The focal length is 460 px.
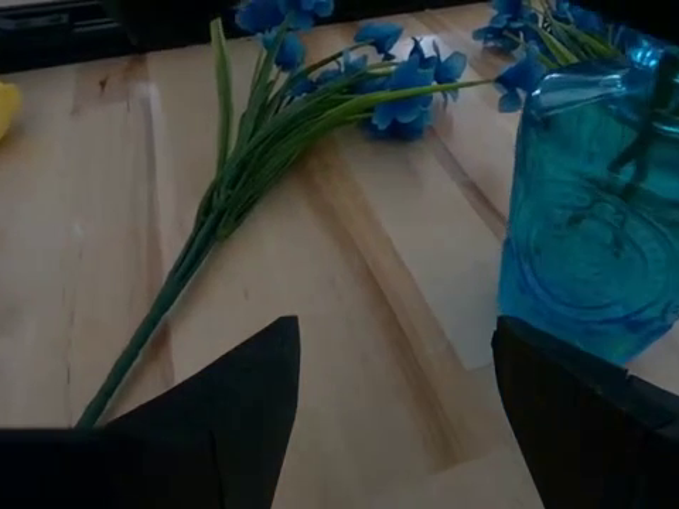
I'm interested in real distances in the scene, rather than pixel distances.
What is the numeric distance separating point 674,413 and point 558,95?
8.0cm

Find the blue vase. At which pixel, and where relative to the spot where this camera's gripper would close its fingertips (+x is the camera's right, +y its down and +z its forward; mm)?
(637, 212), offset (55, -29, -3)

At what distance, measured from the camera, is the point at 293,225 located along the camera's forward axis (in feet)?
0.661

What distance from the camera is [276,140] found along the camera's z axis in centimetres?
22.2

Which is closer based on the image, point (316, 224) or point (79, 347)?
point (79, 347)

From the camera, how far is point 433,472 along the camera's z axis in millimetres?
129

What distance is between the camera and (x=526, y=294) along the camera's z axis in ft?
0.463

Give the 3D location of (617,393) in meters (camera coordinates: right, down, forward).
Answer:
(0.041, 0.021, 0.067)

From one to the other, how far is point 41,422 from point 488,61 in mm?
306

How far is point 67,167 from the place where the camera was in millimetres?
237

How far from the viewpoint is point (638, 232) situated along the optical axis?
0.355 feet

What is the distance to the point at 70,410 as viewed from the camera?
14.7 centimetres

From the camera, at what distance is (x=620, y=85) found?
10.5 cm

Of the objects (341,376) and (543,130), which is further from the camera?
(341,376)

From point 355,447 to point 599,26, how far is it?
27.9 centimetres

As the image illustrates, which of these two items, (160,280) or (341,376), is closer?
(341,376)

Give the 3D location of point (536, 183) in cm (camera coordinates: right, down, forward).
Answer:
(5.2, -1.9, 11.8)

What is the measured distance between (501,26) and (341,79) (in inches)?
5.60
